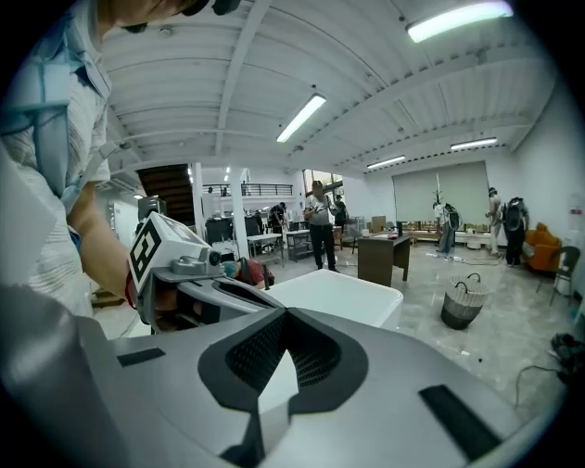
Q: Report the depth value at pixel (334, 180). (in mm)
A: 5565 millimeters
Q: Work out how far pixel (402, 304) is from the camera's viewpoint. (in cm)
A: 130.8 centimeters
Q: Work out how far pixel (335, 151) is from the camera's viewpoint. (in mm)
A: 3464 millimeters
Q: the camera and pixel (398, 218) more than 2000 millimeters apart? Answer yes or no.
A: yes
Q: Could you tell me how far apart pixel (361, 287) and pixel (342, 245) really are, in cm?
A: 386.0 centimeters
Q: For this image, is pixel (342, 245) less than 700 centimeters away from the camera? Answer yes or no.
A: yes
